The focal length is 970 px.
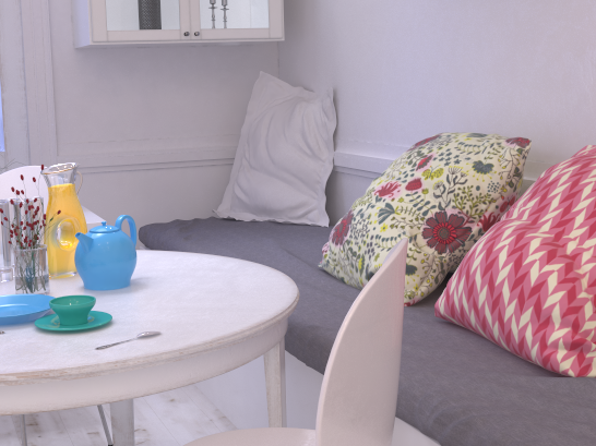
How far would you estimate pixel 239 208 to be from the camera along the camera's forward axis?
418cm

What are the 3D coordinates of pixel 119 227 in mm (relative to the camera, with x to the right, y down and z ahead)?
(-408, 10, 2191)

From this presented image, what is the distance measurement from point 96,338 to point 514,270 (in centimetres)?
87

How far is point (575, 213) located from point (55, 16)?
2.70 meters

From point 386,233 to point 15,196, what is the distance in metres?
1.14

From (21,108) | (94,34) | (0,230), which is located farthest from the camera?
(21,108)

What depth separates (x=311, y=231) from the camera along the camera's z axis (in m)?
3.78

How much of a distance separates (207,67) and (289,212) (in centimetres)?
84

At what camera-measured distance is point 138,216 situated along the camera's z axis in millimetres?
4315

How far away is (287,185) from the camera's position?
4024 millimetres

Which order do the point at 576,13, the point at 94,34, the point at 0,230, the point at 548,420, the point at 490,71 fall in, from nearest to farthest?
the point at 548,420 < the point at 0,230 < the point at 576,13 < the point at 490,71 < the point at 94,34

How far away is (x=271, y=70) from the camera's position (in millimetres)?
4466

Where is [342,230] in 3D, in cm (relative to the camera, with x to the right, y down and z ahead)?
(13, 2, 280)

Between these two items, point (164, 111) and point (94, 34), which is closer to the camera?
point (94, 34)

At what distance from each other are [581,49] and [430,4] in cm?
77

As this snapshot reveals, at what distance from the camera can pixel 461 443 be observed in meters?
1.75

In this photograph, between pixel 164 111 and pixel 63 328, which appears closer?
pixel 63 328

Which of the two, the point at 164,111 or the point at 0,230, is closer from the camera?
the point at 0,230

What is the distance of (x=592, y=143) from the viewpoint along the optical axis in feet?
8.25

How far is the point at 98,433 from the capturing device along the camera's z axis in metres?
3.01

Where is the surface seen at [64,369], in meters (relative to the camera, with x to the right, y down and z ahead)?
(-0.38, 0.24, 1.55)

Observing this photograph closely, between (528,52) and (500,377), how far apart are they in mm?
1145

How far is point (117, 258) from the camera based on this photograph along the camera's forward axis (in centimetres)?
210
